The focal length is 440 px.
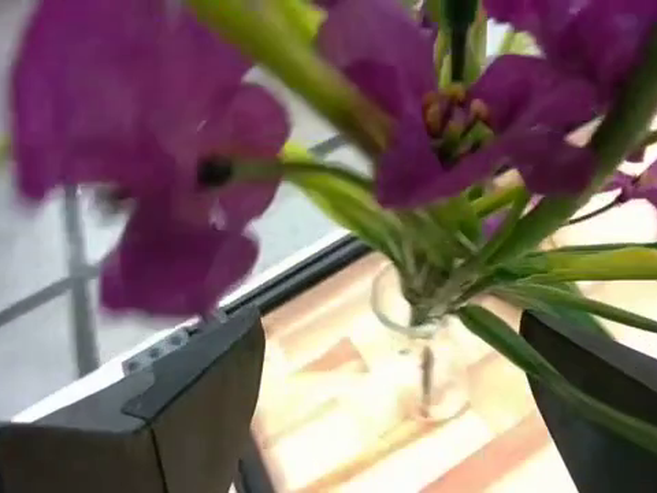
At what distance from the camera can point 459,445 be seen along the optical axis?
0.302 m

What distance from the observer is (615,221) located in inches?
14.56

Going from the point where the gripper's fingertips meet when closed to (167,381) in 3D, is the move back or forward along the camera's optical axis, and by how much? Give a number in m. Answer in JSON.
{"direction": "back", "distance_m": 0.039}

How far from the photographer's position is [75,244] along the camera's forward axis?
1.840 m

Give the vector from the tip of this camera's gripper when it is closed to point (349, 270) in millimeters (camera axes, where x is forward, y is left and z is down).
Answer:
(300, -4, 2)

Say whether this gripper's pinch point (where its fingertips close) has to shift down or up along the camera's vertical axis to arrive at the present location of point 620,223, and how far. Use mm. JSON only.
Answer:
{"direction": "up", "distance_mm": 40}

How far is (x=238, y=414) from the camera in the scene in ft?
0.293

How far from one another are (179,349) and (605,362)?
2.98 inches

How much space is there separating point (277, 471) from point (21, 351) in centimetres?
164.5

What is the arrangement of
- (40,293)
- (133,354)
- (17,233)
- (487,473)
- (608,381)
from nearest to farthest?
(608,381)
(487,473)
(133,354)
(40,293)
(17,233)

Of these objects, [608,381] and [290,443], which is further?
[290,443]

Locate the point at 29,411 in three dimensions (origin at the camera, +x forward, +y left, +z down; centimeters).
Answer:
(41.2, 27.0, 14.9)

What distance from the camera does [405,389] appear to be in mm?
333

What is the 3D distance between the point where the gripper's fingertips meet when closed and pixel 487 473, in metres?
0.241

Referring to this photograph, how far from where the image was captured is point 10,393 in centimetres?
149.6

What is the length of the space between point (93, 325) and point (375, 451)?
60.06 inches

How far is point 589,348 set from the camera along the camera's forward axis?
0.256ft

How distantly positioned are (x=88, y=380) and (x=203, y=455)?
39.8cm

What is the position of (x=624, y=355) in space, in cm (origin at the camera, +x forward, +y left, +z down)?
(7.5, -5.3, 1.9)

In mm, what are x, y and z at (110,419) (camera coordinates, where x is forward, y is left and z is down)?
(58, 28, 22)

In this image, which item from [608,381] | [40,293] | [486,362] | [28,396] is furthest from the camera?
[40,293]

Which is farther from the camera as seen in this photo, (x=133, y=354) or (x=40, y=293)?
(x=40, y=293)

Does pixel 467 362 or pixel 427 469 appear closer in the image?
pixel 427 469

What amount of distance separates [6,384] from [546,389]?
1.872 metres

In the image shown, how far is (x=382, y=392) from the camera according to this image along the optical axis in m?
0.336

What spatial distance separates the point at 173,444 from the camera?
64mm

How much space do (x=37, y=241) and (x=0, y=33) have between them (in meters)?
2.297
